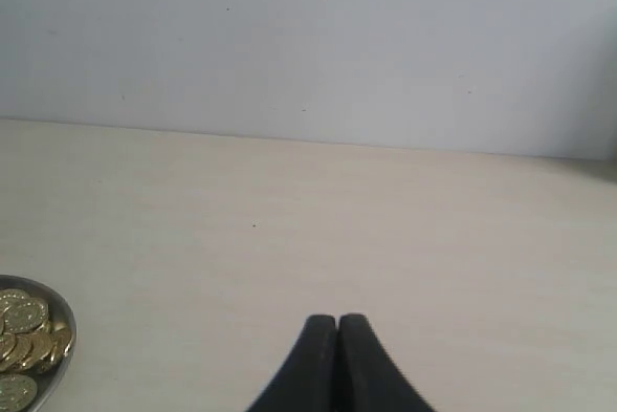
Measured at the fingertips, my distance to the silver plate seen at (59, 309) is 33.0 cm.
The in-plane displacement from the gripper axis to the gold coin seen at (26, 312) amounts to 21.9 cm left and 12.7 cm down.
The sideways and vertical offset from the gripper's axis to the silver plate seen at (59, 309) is 19.8 cm left and 12.7 cm down.
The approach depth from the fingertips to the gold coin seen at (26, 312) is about 22.6 cm.
